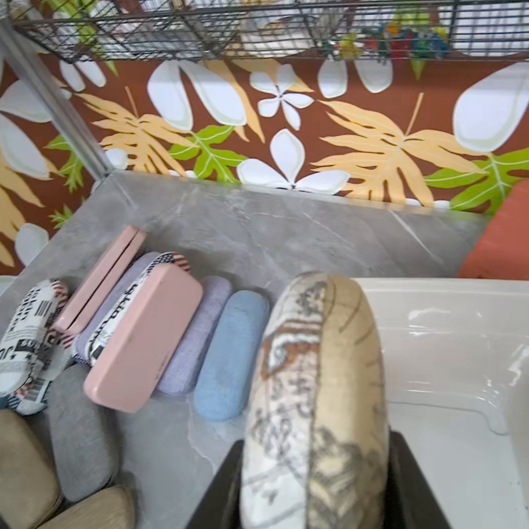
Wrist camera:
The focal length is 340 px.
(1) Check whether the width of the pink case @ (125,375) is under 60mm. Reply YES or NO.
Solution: NO.
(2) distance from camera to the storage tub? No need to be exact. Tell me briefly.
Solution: Close to 291mm.
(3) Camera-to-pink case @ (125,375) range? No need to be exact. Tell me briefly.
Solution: 386mm, roughly.
